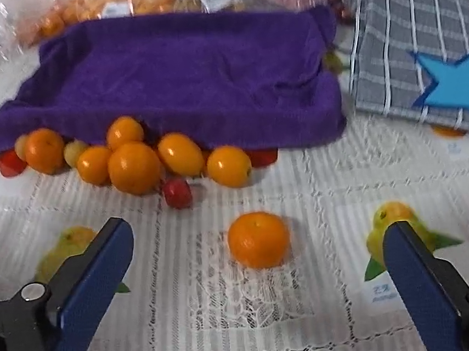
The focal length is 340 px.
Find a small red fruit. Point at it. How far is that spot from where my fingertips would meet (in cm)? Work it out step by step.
Where the fingertips would meet: pixel (259, 224), depth ≈ 12.9 cm
Small red fruit: pixel (178, 192), depth ≈ 24.5 cm
Ahead = object depth − fingertip depth = 24.5 − 12.9 = 11.6 cm
Right of the fingertips ≈ -5.9 cm
Down from the fingertips ≈ 0.9 cm
Distance = √(ahead² + right² + down²) = √(11.6² + (-5.9)² + 0.9²) = 13.0 cm
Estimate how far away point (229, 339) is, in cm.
18.0
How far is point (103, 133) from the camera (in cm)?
29.0
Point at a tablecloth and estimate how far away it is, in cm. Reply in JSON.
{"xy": [262, 311], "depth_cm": 19.3}
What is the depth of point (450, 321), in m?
0.061
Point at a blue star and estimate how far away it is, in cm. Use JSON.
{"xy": [448, 65], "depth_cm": 36.0}
